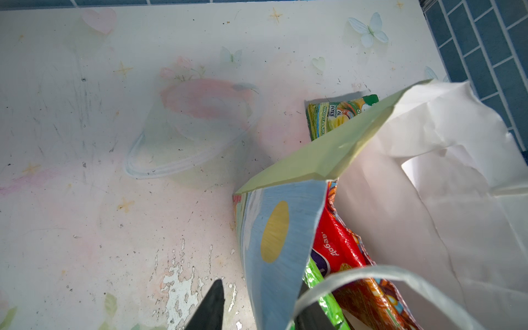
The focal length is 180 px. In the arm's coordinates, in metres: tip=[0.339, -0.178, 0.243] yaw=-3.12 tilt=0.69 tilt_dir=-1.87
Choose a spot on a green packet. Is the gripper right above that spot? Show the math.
Green packet: pixel (327, 115)
Going straight down, the gripper lands at: (257, 281)
Offset right in the image ≈ 0.188 m
Offset up in the image ≈ 0.205 m
Image right, in the arm's axes = (cos(yaw), sin(yaw)) = (cos(-3.12), sin(-3.12)) = (-1.000, -0.022)
Image up, in the arm's axes = (-sin(yaw), cos(yaw)) = (0.022, -1.000)
Move = offset right · image right + offset up · image up = 0.188 · (-1.000, -0.022) + 0.205 · (0.022, -1.000) = (-0.183, -0.209) m
New position = tip + move = (0.339, -0.178) + (-0.183, -0.209) = (0.156, -0.387) m
Distance to move = √((-0.183)² + (-0.209)²) = 0.278 m
Lined up (within 0.02 m)? 0.278 ≥ 0.02, so no
